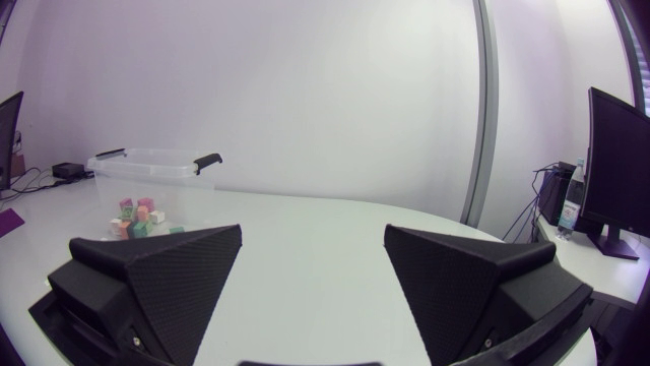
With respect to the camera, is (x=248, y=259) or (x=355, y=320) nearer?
(x=355, y=320)

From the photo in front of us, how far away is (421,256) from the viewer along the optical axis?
0.232 feet

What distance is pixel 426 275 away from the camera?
0.067 metres

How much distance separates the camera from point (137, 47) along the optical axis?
2.152 ft

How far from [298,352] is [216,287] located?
0.217 meters

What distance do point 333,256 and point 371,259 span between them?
0.077 metres

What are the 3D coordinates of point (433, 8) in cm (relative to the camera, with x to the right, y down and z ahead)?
(48.3, -66.9, 68.4)

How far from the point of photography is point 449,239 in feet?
0.209

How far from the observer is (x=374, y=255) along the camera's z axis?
0.446m

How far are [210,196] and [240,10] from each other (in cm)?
67.7

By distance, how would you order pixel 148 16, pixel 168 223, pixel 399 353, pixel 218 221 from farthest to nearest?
pixel 148 16 → pixel 218 221 → pixel 168 223 → pixel 399 353

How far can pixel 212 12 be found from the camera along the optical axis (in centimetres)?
65.8

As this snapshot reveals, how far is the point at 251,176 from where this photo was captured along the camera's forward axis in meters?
0.797

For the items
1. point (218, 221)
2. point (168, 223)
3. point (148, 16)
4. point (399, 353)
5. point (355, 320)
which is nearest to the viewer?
point (399, 353)

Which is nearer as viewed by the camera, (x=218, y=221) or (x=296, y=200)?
(x=218, y=221)

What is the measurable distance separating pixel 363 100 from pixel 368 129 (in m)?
0.104

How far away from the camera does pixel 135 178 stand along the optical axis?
31.6 centimetres

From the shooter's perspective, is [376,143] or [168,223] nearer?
[168,223]

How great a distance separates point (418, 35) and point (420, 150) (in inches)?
17.96

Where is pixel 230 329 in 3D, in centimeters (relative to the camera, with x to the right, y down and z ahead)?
(-10.9, 20.2, 22.9)

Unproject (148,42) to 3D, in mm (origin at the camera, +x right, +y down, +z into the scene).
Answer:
(-692, -535, 658)

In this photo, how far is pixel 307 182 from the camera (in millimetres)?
810

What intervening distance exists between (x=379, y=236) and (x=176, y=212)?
1.480 ft
